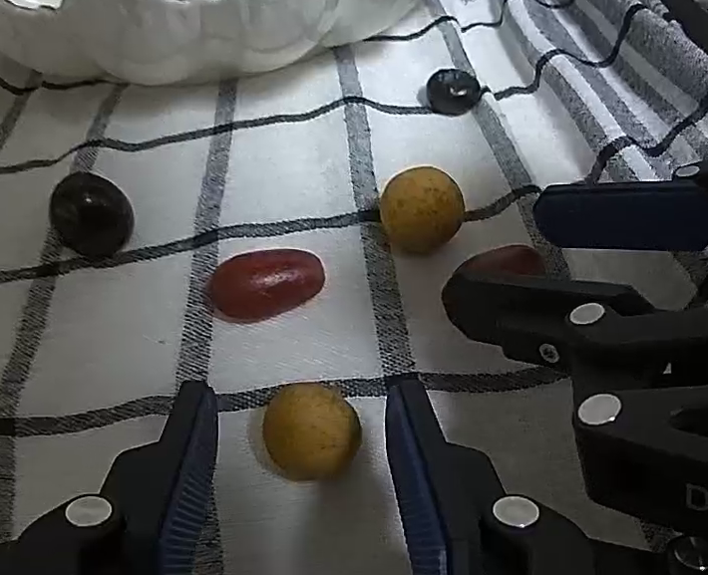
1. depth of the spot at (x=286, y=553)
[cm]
13.1cm
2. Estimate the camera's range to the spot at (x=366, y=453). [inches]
5.8in
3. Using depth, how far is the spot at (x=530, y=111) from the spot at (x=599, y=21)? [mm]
77mm
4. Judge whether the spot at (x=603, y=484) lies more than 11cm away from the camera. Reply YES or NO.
NO
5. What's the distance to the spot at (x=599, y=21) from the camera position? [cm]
26.5cm
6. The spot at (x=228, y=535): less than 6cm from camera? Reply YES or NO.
NO
